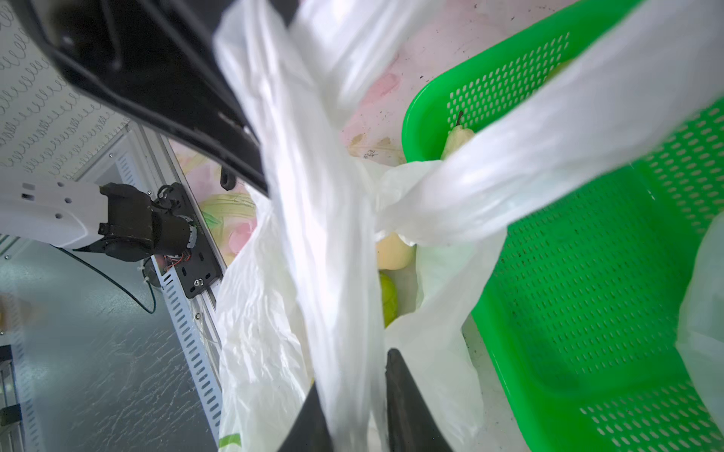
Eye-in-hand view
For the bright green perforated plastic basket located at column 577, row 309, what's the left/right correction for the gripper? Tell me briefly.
242 millimetres to the right or so.
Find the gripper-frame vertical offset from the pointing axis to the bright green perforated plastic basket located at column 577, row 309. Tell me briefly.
It's 120 millimetres down.
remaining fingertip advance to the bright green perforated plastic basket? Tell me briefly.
Around 150 millimetres forward.
